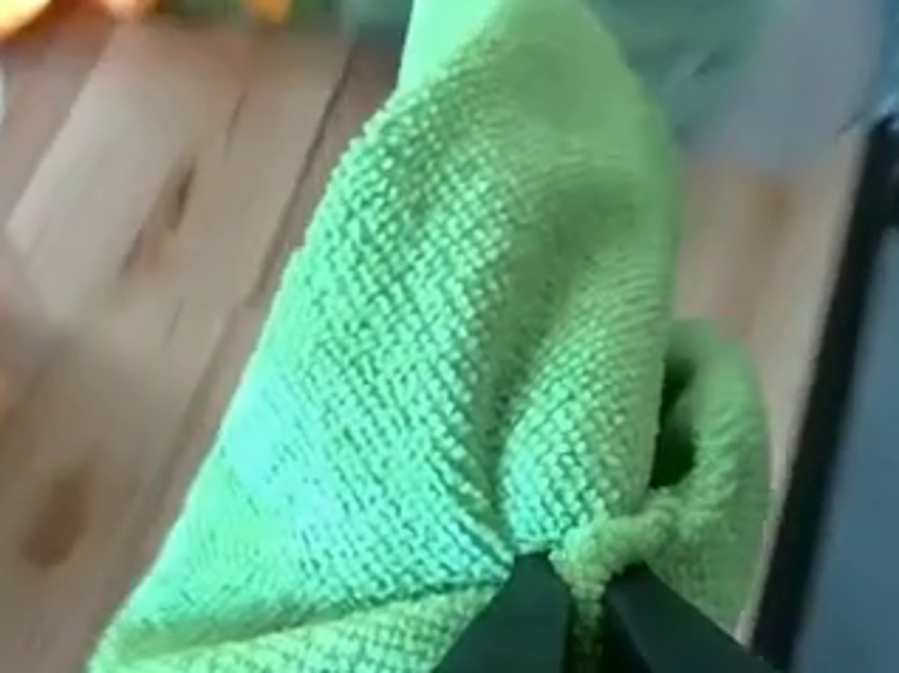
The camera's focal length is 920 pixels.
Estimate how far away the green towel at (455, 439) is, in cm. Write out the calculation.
Actual span ≈ 7.2 cm
Edges: (257, 342), (749, 584)
Span in pixels = √((749 - 257)² + (584 - 342)²) = 548 px
Depth = focal length · actual span / span in pixels = 920 · 7.2 / 548 = 12.1 cm
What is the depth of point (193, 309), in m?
0.343
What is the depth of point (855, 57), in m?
0.396
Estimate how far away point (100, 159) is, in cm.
35.0
